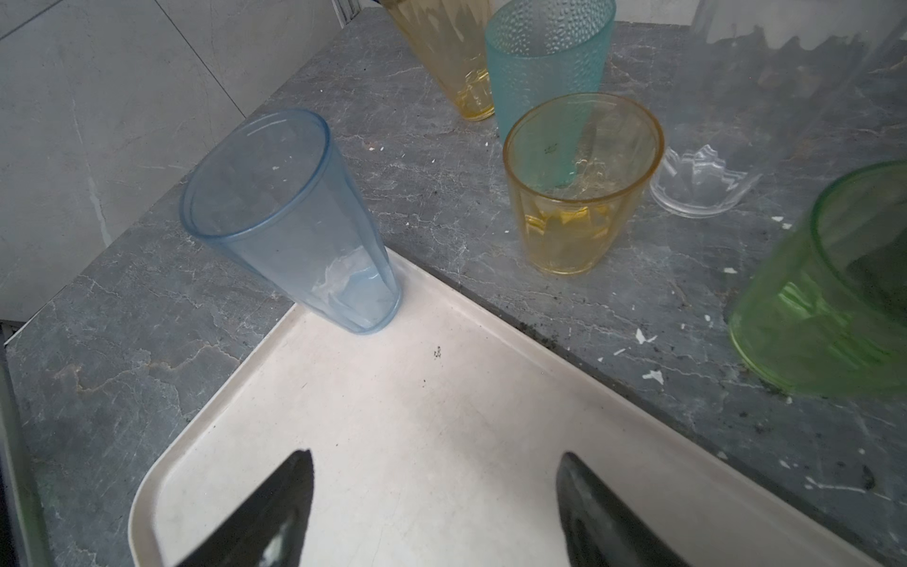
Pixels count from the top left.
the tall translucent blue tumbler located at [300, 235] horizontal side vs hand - Left.
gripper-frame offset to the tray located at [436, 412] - Right 0.4 cm; down 8.5 cm; forward 9.6 cm.
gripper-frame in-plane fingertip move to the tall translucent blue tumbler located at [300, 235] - Left 6.0 cm; up 4.0 cm.
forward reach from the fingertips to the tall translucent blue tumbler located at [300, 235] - 8.1 cm.
